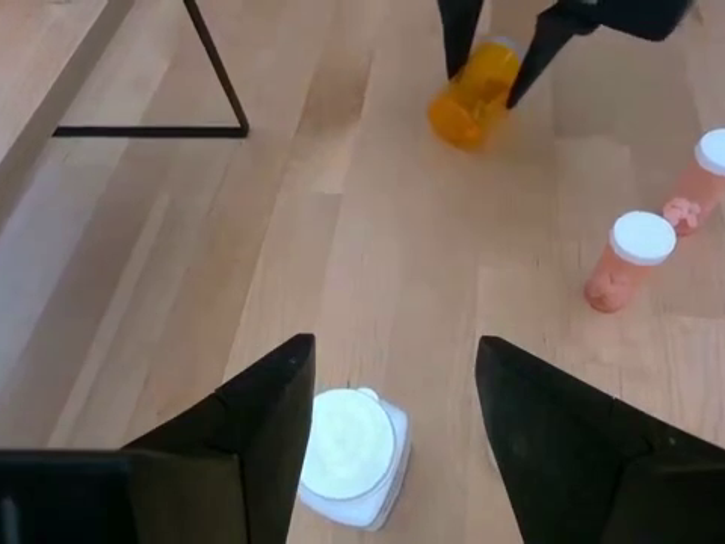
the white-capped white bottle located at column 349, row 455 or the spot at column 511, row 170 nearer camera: the white-capped white bottle located at column 349, row 455
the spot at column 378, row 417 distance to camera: 183 millimetres
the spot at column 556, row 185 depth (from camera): 339 millimetres
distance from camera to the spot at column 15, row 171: 192 millimetres
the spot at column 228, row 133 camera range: 407 millimetres
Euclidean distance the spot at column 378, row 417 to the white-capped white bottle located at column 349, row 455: 17 millimetres
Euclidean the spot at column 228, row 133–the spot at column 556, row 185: 260 millimetres
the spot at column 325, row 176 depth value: 370 millimetres
